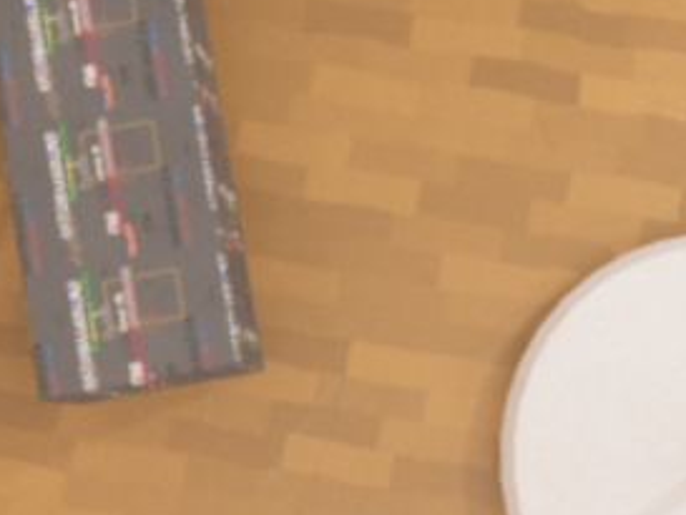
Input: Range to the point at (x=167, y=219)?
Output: Somewhere near 65.5 centimeters.
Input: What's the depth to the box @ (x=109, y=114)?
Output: Depth: 66.0 centimeters.
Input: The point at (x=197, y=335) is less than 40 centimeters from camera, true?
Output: no
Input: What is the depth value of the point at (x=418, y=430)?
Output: Roughly 71.1 centimeters.
